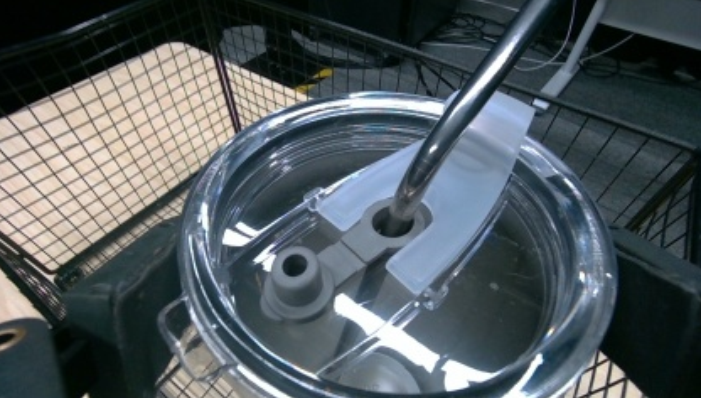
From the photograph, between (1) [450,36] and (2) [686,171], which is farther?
(1) [450,36]

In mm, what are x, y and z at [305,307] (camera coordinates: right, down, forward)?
(-9, 22, 75)

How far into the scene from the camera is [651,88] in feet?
5.290

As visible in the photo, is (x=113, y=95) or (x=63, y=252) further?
(x=113, y=95)

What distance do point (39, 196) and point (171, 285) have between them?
37.1 cm

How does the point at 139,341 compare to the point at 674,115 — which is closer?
the point at 139,341

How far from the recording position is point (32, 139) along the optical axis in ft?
1.284

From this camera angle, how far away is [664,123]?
57.15 inches

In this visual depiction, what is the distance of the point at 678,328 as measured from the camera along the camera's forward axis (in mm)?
64

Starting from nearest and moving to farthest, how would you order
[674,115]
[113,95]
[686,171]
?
[686,171] → [113,95] → [674,115]

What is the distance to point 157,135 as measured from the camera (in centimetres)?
37.3

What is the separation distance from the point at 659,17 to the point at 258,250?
190.1 centimetres

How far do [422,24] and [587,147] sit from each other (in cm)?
85.5

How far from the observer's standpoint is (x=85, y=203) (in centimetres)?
33.4

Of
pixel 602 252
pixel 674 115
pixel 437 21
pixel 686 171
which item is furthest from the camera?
pixel 437 21

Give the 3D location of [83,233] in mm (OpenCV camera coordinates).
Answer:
(-233, 30, 314)

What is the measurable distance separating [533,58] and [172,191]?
1867 mm

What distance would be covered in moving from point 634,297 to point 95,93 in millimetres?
552

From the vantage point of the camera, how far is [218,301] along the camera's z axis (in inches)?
2.71

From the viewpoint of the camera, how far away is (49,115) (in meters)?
0.419

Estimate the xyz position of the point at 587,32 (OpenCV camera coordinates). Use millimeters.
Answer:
(963, -675, 1489)

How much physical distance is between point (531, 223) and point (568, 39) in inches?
78.30

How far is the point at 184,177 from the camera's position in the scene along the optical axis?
35.9 cm
